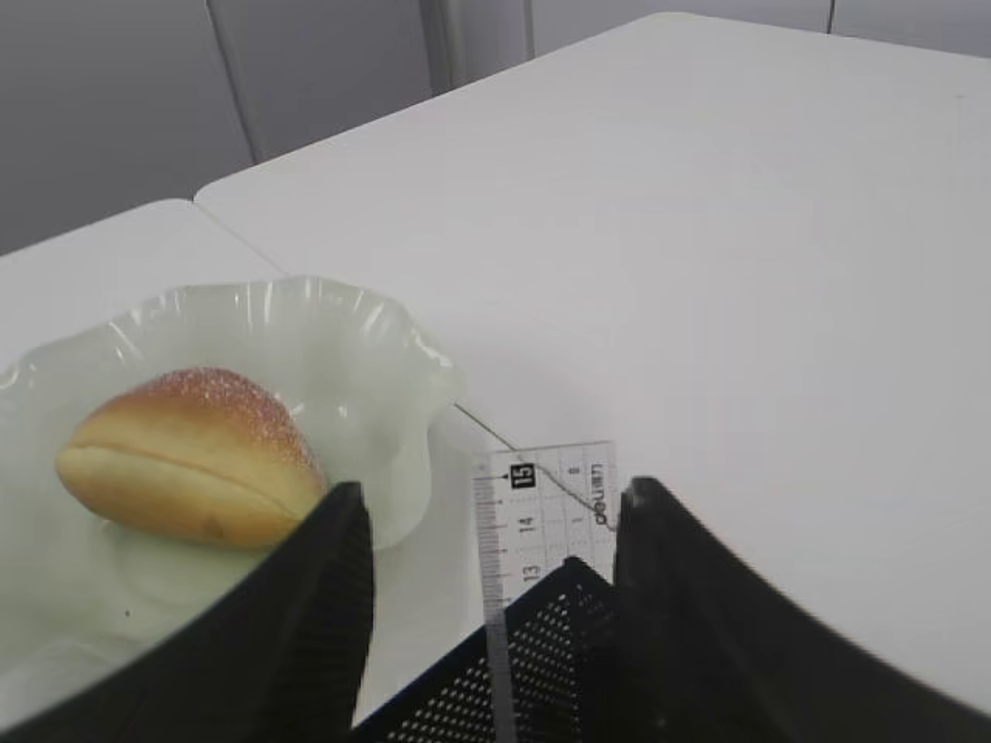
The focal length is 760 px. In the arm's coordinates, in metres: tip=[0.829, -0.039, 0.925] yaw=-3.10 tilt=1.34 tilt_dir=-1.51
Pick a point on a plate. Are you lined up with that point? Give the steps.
Plate: pixel (373, 373)
Where the gripper would land, going straight down: (517, 729)
Offset right in the image ≈ -0.063 m
Offset up in the image ≈ 0.198 m
Image right, in the arm's axes = (cos(yaw), sin(yaw)) = (cos(-3.10), sin(-3.10)) = (-0.999, -0.042)
Image up, in the arm's axes = (-sin(yaw), cos(yaw)) = (0.042, -0.999)
Move = offset right * image right + offset up * image up = -0.063 * (-0.999, -0.042) + 0.198 * (0.042, -0.999) = (0.071, -0.195) m
New position = tip + move = (0.829, -0.039) + (0.071, -0.195) = (0.900, -0.234) m
Distance to move = sqrt(0.071^2 + (-0.195)^2) = 0.208 m
Lined up (within 0.02 m)? 0.208 >= 0.02, so no
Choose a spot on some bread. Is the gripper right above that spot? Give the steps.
Bread: pixel (191, 455)
Where the gripper would land, going straight down: (517, 729)
Offset right in the image ≈ -0.119 m
Offset up in the image ≈ 0.124 m
Image right, in the arm's axes = (cos(yaw), sin(yaw)) = (cos(-3.10), sin(-3.10)) = (-0.999, -0.042)
Image up, in the arm's axes = (-sin(yaw), cos(yaw)) = (0.042, -0.999)
Move = offset right * image right + offset up * image up = -0.119 * (-0.999, -0.042) + 0.124 * (0.042, -0.999) = (0.124, -0.119) m
New position = tip + move = (0.829, -0.039) + (0.124, -0.119) = (0.953, -0.158) m
Distance to move = sqrt(0.124^2 + (-0.119)^2) = 0.172 m
Lined up (within 0.02 m)? 0.172 >= 0.02, so no
